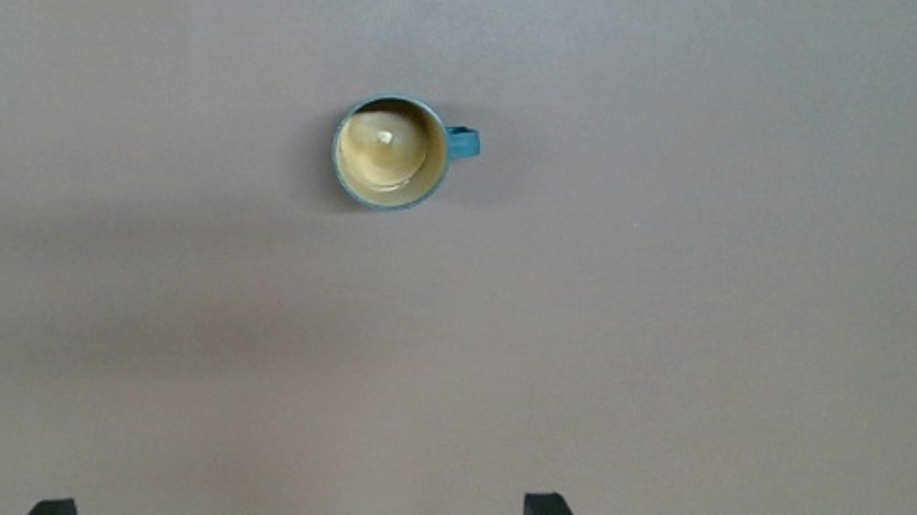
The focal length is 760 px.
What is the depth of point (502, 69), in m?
0.605
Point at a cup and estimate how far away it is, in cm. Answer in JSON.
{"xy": [397, 149], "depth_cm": 60.8}
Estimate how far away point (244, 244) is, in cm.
63.6
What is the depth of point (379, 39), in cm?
60.1
